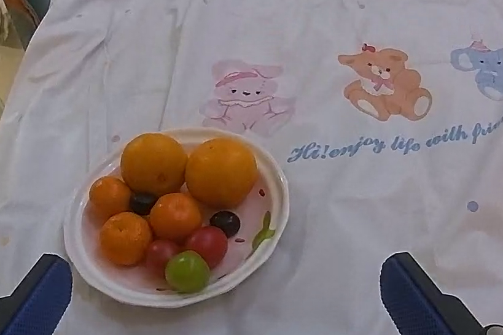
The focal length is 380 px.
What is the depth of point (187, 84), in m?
0.47
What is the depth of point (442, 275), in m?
0.24
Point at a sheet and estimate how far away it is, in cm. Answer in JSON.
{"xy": [464, 116], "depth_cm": 34.7}
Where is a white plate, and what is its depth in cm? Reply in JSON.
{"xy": [129, 285], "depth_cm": 27.7}
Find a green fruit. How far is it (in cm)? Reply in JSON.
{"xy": [187, 274], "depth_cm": 25.4}
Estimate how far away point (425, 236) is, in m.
0.27
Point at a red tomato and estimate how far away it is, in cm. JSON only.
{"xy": [208, 241], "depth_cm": 28.7}
